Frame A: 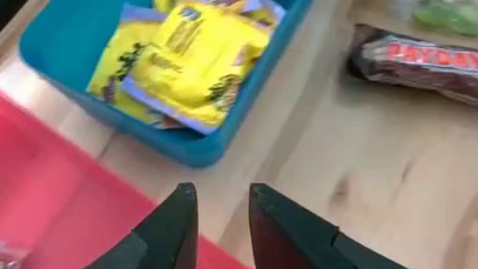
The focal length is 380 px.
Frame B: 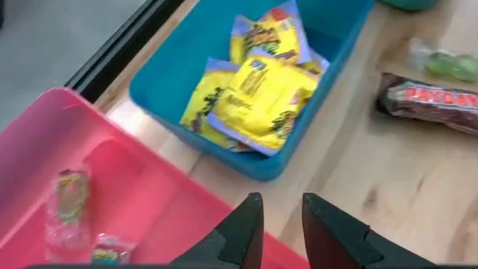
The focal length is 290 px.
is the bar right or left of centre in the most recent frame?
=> right
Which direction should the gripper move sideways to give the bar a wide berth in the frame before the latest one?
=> left
